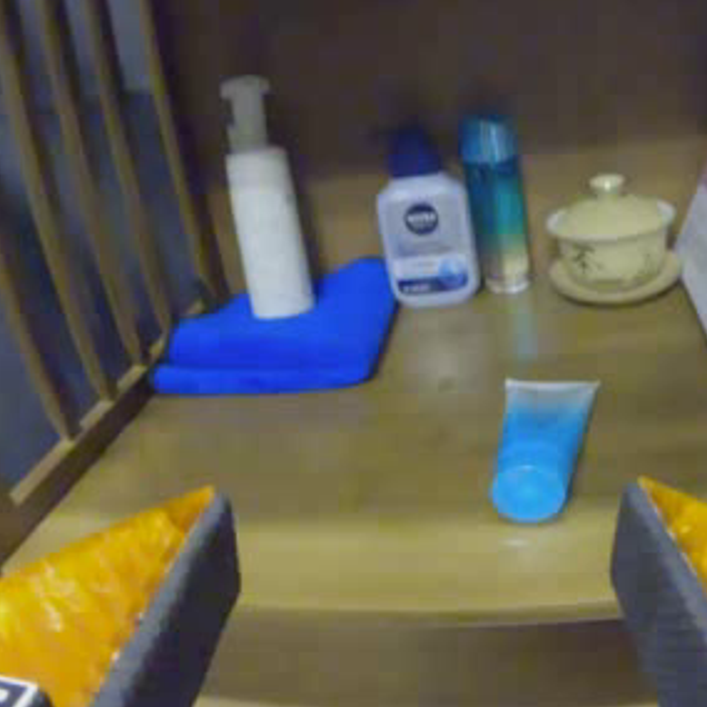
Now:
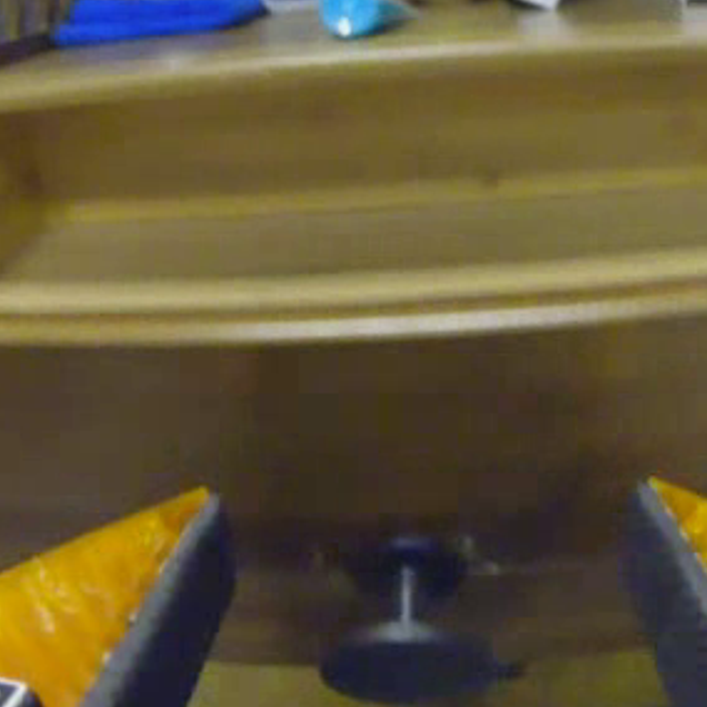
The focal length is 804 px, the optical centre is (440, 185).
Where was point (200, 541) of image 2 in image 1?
on the gripper
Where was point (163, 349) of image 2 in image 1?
out of view
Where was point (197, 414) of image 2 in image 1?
out of view
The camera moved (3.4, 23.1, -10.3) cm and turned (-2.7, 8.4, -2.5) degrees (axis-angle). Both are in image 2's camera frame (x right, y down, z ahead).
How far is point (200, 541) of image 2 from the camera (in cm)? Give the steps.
Same point in image 1: it moves with the camera, so can't triangulate
Estimated depth ≈ 12.1 cm
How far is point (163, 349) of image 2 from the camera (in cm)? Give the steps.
Same point in image 1: out of view, so can't triangulate
Estimated depth ≈ 13.1 cm
